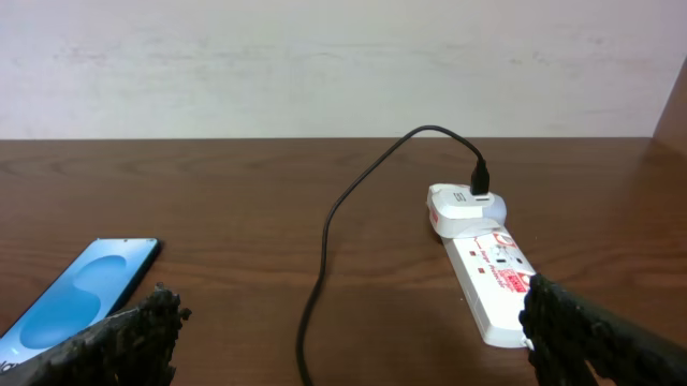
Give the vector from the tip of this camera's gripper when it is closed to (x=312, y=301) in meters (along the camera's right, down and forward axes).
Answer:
(-0.024, 0.062, 0.210)

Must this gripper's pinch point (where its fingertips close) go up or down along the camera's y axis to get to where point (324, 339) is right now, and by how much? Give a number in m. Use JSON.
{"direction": "down", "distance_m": 0.081}

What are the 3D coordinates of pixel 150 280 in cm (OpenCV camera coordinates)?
(-17.9, 8.4, 32.8)

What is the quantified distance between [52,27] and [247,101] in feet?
1.00

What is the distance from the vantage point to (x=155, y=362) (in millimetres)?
87

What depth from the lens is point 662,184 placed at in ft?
1.54

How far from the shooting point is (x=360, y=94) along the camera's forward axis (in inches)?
22.49

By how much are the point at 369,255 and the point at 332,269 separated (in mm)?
42

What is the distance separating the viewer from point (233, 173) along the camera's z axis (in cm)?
50.5

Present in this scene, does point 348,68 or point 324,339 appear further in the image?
point 348,68

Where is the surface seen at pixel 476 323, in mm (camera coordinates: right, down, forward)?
(111, 108, 284)

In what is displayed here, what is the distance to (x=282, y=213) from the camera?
16.51 inches

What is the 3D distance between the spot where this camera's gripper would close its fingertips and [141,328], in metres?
0.05

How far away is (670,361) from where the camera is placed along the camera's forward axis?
5.4 cm

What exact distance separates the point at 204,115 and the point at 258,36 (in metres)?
0.16

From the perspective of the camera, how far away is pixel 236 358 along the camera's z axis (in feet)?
0.85

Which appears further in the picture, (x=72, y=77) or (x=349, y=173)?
(x=72, y=77)

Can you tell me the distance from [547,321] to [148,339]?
3.73 inches

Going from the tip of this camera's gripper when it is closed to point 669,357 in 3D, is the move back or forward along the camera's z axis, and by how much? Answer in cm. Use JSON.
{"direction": "back", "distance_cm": 4.0}

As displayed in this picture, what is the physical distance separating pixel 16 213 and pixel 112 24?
30.2cm

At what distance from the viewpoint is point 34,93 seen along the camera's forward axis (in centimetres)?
57.5

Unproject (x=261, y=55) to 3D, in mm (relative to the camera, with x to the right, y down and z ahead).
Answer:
(-123, -213, 541)

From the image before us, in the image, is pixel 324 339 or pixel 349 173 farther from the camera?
pixel 349 173

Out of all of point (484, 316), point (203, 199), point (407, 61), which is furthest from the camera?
point (407, 61)

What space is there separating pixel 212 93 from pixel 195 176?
0.16 m

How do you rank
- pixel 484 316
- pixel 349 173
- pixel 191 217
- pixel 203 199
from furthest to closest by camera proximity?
pixel 349 173 → pixel 203 199 → pixel 191 217 → pixel 484 316

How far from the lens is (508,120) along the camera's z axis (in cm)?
59.1
